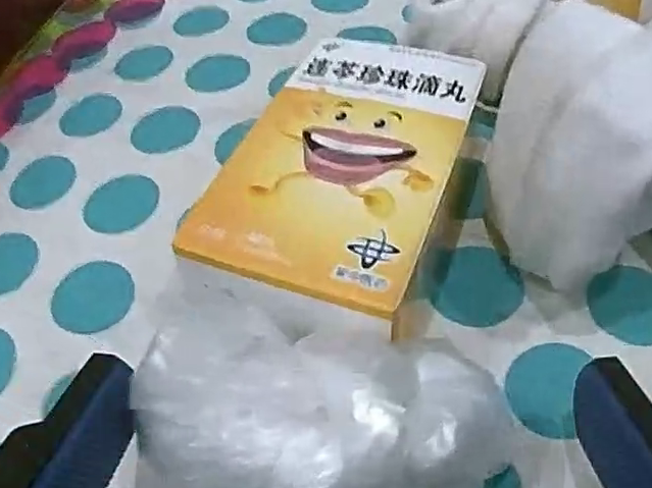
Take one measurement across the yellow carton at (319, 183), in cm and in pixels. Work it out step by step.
Real size ≈ 5.3 cm
Edges: (225, 162), (448, 212)
Size in pixels = sqrt((448 - 225)^2 + (212 - 162)^2) = 229 px
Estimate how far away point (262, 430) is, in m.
0.097
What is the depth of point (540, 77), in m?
0.131
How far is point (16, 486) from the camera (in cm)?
6.9
